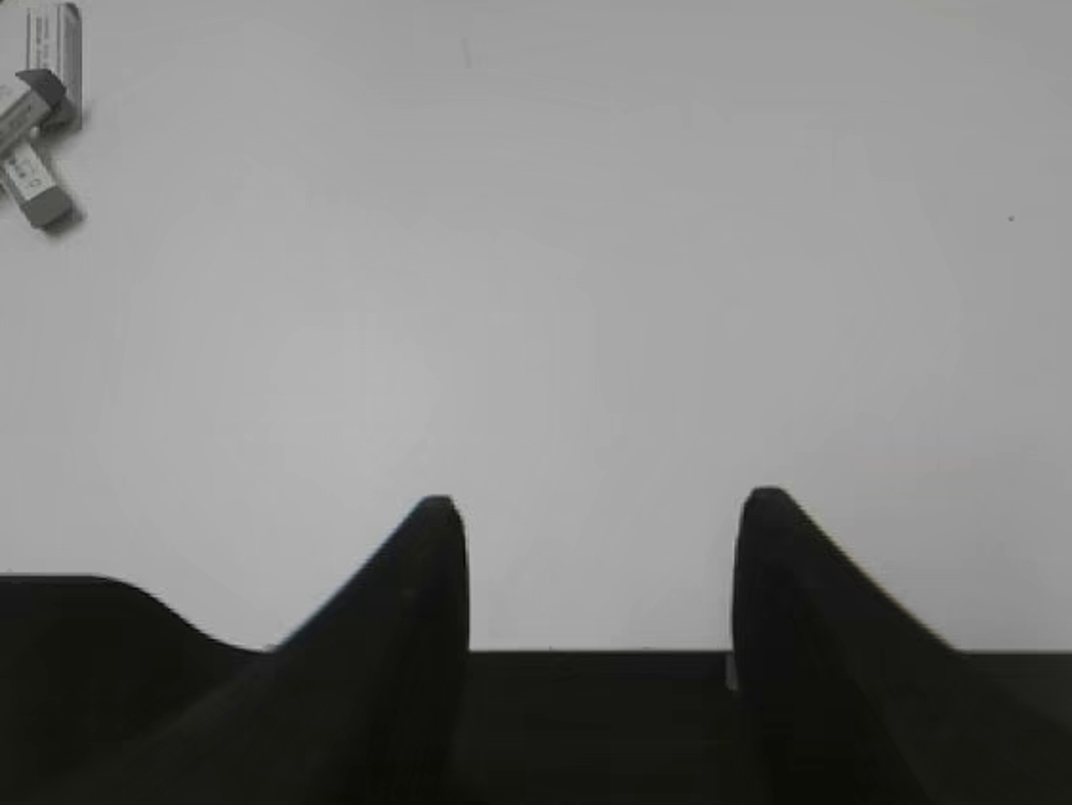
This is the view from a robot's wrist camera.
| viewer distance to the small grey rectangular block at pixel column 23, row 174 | 35cm |
